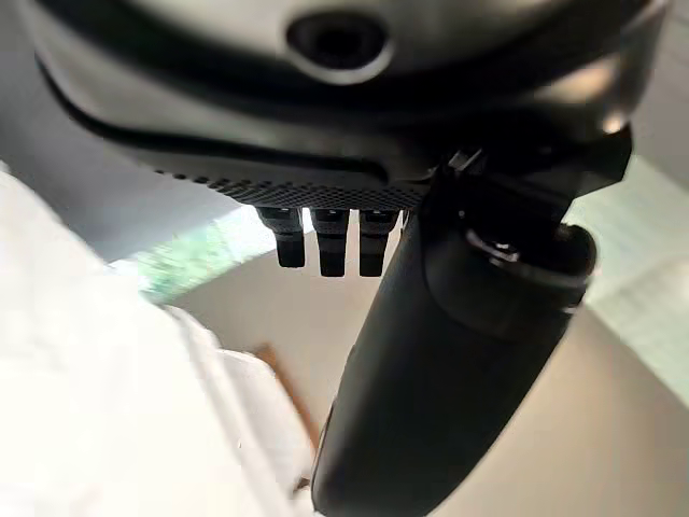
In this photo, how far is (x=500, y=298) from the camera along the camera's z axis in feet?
0.198

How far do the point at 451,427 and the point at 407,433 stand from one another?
0.44 inches

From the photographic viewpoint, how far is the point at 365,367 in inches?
3.17

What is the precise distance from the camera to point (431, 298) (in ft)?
0.215

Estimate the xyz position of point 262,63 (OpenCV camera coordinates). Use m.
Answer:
(-0.015, -0.032, 0.051)

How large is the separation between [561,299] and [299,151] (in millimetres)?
54

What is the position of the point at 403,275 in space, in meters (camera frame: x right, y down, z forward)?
(0.009, 0.001, 0.070)

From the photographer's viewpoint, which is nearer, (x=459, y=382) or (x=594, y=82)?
(x=594, y=82)

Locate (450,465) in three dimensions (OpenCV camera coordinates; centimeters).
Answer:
(2.2, 4.7, 7.9)

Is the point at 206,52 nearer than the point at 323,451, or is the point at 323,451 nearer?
the point at 206,52

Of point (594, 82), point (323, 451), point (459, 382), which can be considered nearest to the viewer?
point (594, 82)

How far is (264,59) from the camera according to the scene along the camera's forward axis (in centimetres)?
5.0

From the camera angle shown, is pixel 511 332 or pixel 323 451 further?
pixel 323 451

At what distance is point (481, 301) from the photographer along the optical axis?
0.061 meters

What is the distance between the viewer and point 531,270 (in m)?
0.057

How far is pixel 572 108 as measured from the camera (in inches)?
1.99

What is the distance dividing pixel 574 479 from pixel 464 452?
5.296ft

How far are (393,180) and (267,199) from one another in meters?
0.036

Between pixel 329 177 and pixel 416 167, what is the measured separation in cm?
1.8

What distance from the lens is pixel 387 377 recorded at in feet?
0.251

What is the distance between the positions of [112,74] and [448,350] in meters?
0.078

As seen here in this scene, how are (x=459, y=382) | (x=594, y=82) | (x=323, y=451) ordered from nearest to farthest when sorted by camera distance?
(x=594, y=82) → (x=459, y=382) → (x=323, y=451)

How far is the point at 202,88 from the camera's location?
0.053 m
